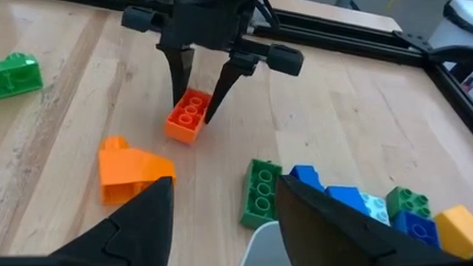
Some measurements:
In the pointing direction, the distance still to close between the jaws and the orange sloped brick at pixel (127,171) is 15.2 cm.
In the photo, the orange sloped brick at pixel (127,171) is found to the left of the gripper.
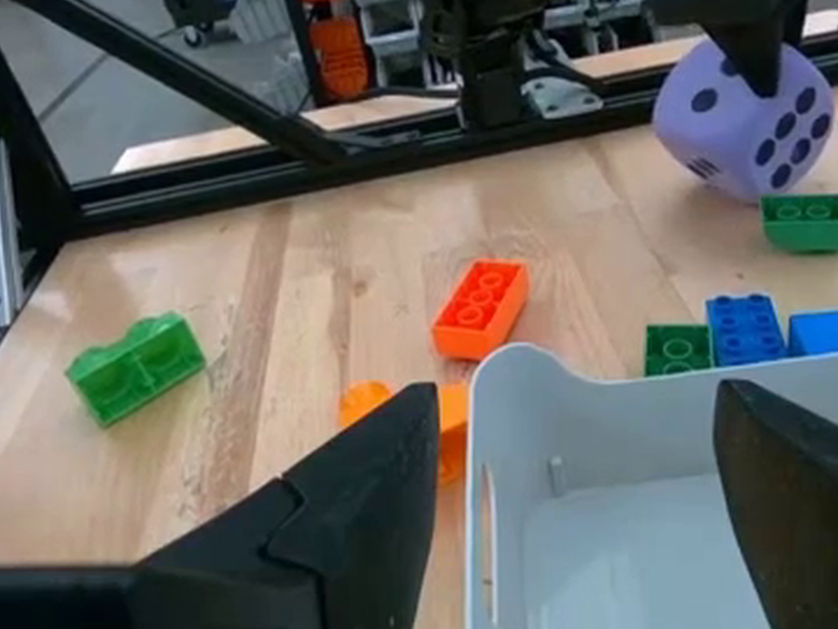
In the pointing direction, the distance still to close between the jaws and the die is 33.2 cm.
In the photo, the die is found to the right of the gripper.
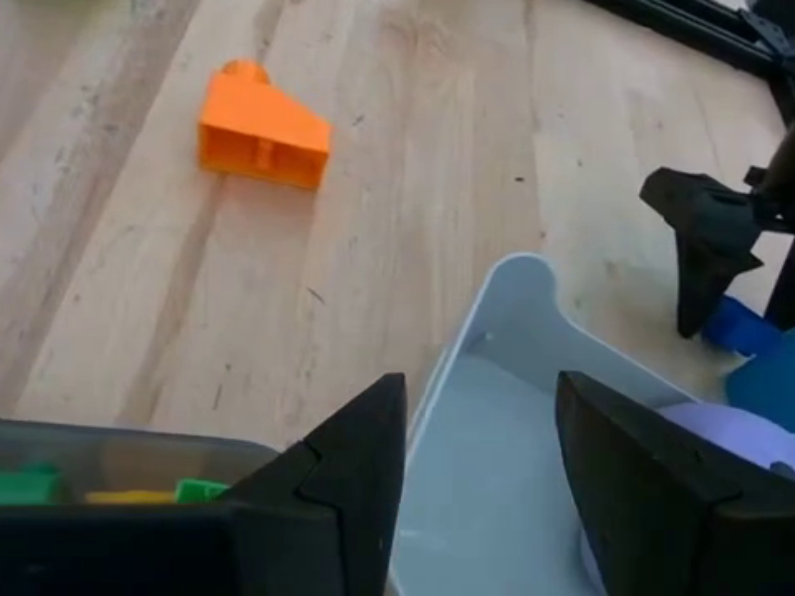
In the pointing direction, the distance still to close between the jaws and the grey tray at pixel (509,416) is 13.8 cm.
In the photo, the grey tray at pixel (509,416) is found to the right of the gripper.
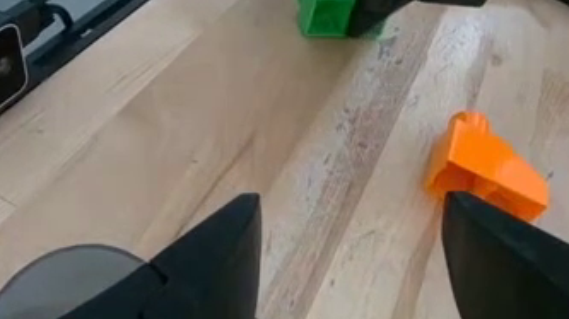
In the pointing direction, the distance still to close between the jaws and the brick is 29.8 cm.
